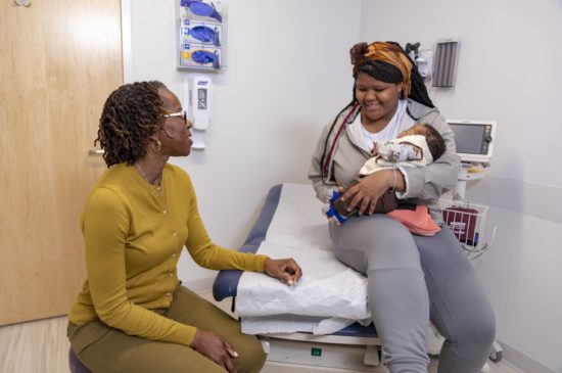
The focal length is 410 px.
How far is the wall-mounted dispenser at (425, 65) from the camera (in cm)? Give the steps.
Opposite edges: (428, 49), (425, 81)
Actual size: about 17.1 cm
Apparent size = sqrt((428 - 425)^2 + (81 - 49)^2) = 32 px
Depth = focal length * actual size / apparent size = 410 * 17.1 / 32 = 219.1 cm
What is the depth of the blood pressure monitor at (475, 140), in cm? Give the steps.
Opposite edges: (447, 122), (496, 123)
Actual size: about 21.7 cm
Apparent size = sqrt((496 - 447)^2 + (123 - 122)^2) = 49 px
Depth = focal length * actual size / apparent size = 410 * 21.7 / 49 = 181.6 cm
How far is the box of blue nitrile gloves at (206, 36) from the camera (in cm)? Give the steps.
Opposite edges: (189, 31), (219, 38)
Actual size: about 16.8 cm
Apparent size = sqrt((219 - 189)^2 + (38 - 31)^2) = 31 px
Depth = focal length * actual size / apparent size = 410 * 16.8 / 31 = 222.2 cm
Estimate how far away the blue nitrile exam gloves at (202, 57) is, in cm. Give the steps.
Opposite edges: (191, 57), (217, 57)
Actual size: about 14.2 cm
Apparent size = 217 - 191 = 26 px
Depth = focal length * actual size / apparent size = 410 * 14.2 / 26 = 223.9 cm
